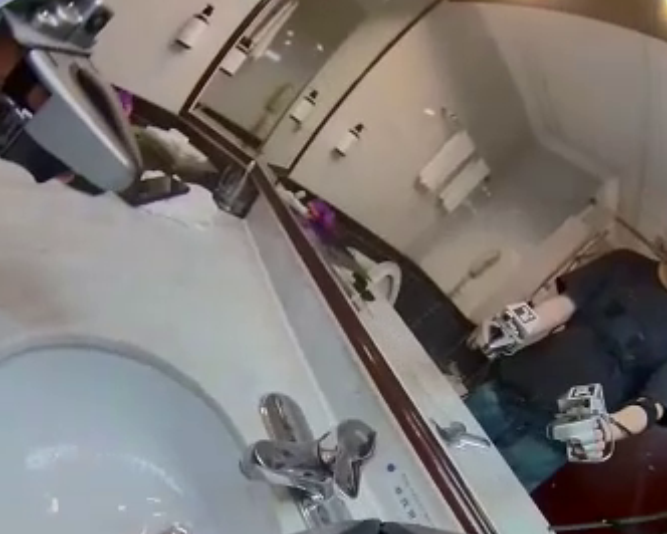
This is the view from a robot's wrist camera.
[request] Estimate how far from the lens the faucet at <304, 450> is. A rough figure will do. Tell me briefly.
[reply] 26cm or so.
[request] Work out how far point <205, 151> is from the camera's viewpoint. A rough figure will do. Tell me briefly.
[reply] Point <205, 151> sits about 105cm away.
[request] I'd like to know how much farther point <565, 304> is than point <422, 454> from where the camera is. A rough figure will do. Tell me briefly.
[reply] The gap is 49cm.
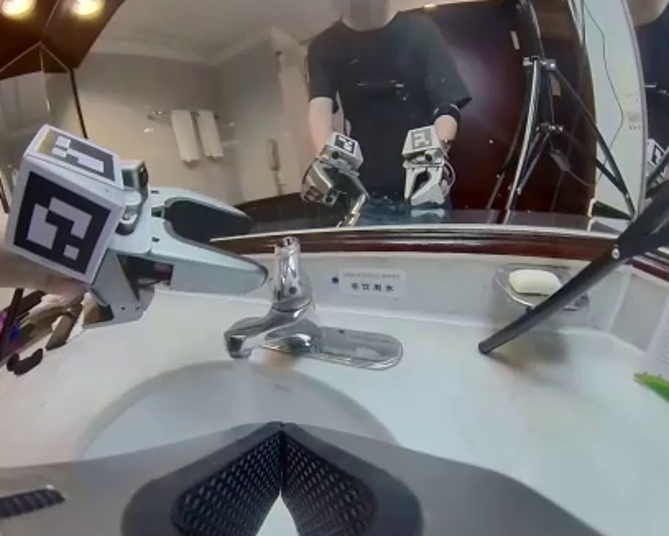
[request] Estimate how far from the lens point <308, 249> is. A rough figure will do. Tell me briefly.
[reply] 38cm or so.
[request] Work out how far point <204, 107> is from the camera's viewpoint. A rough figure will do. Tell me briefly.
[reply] Point <204, 107> sits about 153cm away.
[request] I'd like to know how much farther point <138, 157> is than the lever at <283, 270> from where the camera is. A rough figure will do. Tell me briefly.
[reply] The gap is 85cm.
